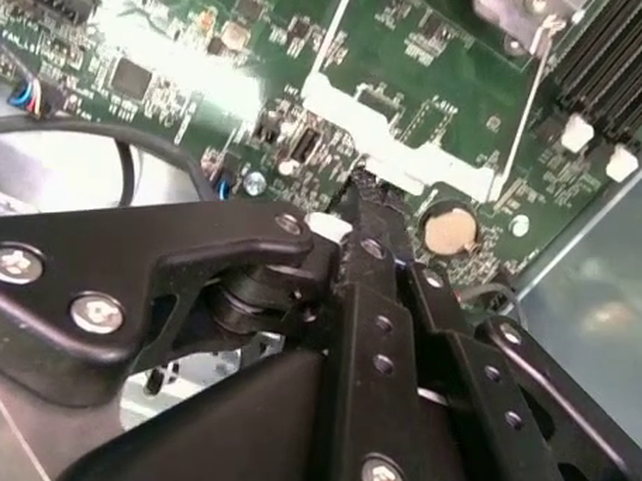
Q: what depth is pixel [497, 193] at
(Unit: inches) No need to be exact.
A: 8 inches
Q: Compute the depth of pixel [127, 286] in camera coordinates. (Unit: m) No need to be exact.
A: 0.08 metres
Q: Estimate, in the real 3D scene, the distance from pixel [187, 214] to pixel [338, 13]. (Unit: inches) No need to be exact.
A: 4 inches
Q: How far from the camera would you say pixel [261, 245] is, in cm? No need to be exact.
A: 11 centimetres
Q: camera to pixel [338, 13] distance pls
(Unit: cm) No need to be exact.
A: 17 centimetres
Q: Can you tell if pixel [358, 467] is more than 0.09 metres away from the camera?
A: No
